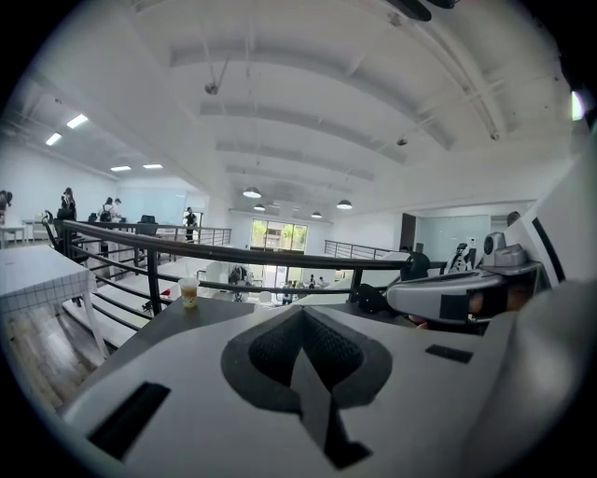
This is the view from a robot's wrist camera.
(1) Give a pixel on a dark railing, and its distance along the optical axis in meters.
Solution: (x=233, y=254), 0.75 m
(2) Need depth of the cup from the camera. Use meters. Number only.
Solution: 0.50
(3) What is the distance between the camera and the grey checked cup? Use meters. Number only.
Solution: no grey checked cup in view
